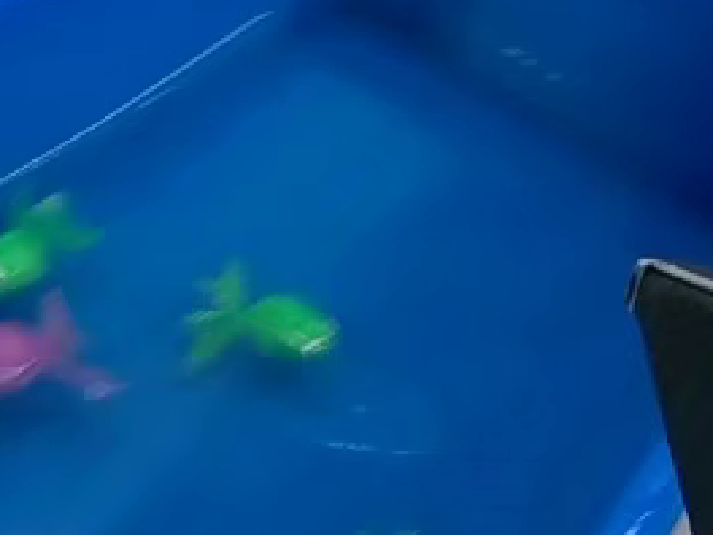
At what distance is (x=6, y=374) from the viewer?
0.228m

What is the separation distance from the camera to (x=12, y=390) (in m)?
0.230

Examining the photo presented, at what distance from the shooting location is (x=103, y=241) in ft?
0.889

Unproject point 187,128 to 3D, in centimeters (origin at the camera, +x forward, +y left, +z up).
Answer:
(31.6, 5.0, 4.1)

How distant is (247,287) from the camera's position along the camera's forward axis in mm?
274

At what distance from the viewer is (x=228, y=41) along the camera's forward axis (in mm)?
352

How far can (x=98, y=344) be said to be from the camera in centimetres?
24.8

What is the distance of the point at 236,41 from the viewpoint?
0.354m

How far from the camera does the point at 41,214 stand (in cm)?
27.1

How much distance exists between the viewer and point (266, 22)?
1.197 feet

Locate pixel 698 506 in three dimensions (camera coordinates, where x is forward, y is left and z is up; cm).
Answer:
(9.3, -2.9, -2.0)

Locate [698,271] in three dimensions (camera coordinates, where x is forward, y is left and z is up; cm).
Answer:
(9.6, -2.9, 0.0)
